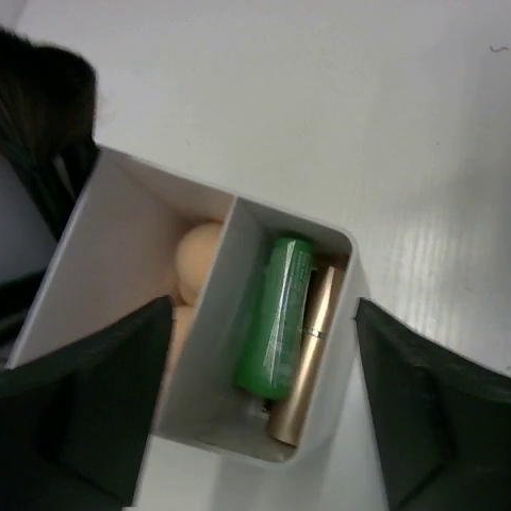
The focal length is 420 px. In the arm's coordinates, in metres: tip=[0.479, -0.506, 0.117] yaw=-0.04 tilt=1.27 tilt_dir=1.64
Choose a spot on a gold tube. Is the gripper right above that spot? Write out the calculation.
Gold tube: at (290, 412)
Spot straight below the gripper: (295, 327)
Error right in the image: about -0.006 m
Error up in the image: about -0.034 m
Image right, in the arm's axes = (cos(yaw), sin(yaw)) = (cos(-0.04), sin(-0.04)) = (0.999, -0.040)
Image up, in the arm's axes = (-sin(yaw), cos(yaw)) = (0.040, 0.999)
Move = error right * image right + error up * image up = -0.006 * (0.999, -0.040) + (-0.034) * (0.040, 0.999) = (-0.007, -0.034) m
Target = tip + move = (0.479, -0.506) + (-0.007, -0.034) = (0.472, -0.540) m
Distance to move = sqrt((-0.007)^2 + (-0.034)^2) = 0.035 m
Lined up (within 0.02 m)? 0.035 >= 0.02, so no
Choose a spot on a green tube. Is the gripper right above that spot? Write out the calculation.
Green tube: at (268, 362)
Spot straight below the gripper: (295, 327)
Error right in the image: about -0.012 m
Error up in the image: about -0.015 m
Image right, in the arm's axes = (cos(yaw), sin(yaw)) = (cos(-0.04), sin(-0.04)) = (0.999, -0.040)
Image up, in the arm's axes = (-sin(yaw), cos(yaw)) = (0.040, 0.999)
Move = error right * image right + error up * image up = -0.012 * (0.999, -0.040) + (-0.015) * (0.040, 0.999) = (-0.013, -0.015) m
Target = tip + move = (0.479, -0.506) + (-0.013, -0.015) = (0.466, -0.521) m
Distance to move = sqrt((-0.013)^2 + (-0.015)^2) = 0.01985 m
Lined up (within 0.02 m)? 0.01985 < 0.02, so yes
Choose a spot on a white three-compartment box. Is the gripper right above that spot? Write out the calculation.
White three-compartment box: at (112, 265)
Spot straight below the gripper: (295, 327)
Error right in the image: about -0.069 m
Error up in the image: about 0.025 m
Image right, in the arm's axes = (cos(yaw), sin(yaw)) = (cos(-0.04), sin(-0.04)) = (0.999, -0.040)
Image up, in the arm's axes = (-sin(yaw), cos(yaw)) = (0.040, 0.999)
Move = error right * image right + error up * image up = -0.069 * (0.999, -0.040) + 0.025 * (0.040, 0.999) = (-0.068, 0.028) m
Target = tip + move = (0.479, -0.506) + (-0.068, 0.028) = (0.411, -0.478) m
Distance to move = sqrt((-0.068)^2 + 0.028^2) = 0.074 m
Lined up (within 0.02 m)? 0.074 >= 0.02, so no
